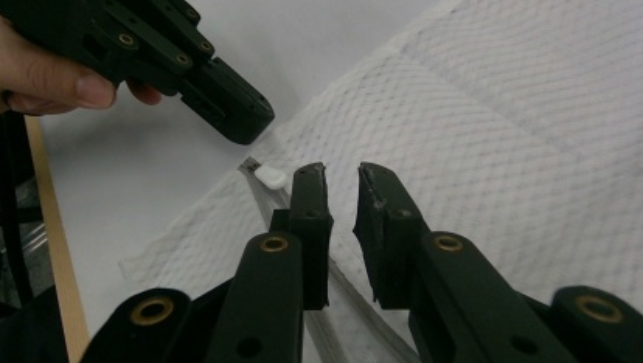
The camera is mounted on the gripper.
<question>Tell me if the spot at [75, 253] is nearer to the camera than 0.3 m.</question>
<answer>yes</answer>
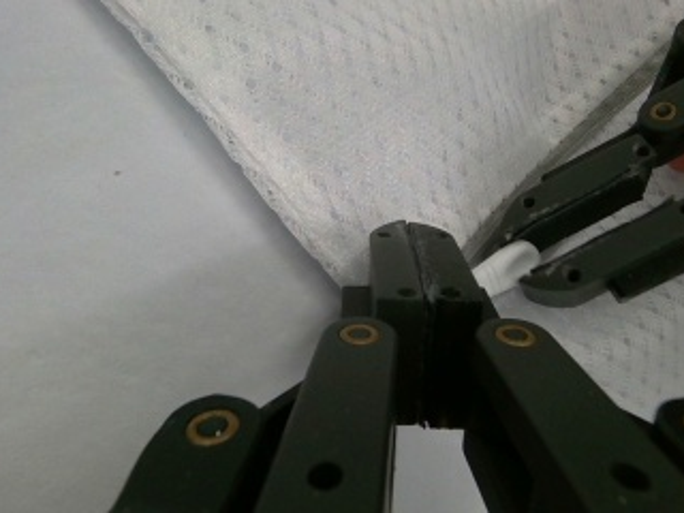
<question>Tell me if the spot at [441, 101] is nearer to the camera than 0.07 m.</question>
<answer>no</answer>
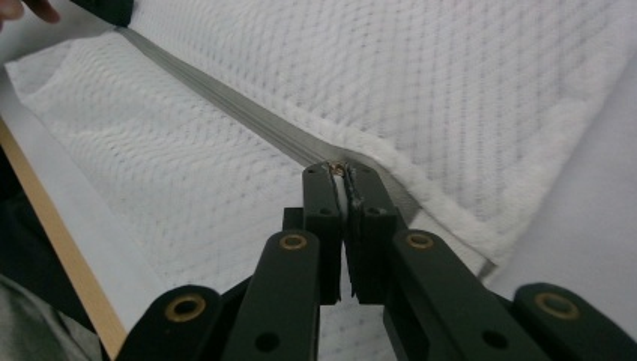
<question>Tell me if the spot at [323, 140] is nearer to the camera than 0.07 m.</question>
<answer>no</answer>
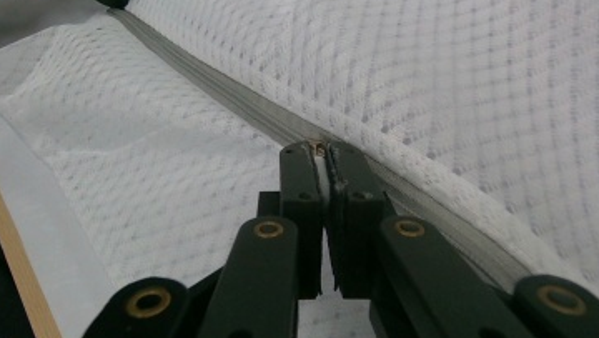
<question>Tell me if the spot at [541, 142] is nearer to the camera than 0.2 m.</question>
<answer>yes</answer>
